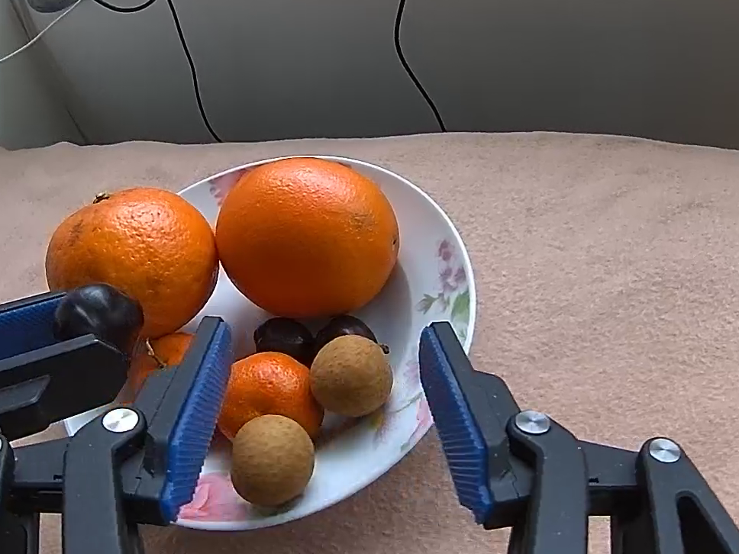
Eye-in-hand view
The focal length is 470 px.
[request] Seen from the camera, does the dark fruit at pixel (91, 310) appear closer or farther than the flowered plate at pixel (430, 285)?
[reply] Closer.
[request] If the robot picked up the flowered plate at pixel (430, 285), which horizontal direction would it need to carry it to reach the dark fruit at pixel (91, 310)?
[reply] Left.
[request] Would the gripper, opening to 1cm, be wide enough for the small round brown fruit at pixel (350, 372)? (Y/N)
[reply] N.
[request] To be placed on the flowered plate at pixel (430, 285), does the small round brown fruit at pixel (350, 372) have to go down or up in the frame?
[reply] Up.
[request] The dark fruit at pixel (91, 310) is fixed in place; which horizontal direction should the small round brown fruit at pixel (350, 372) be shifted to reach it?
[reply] Left.
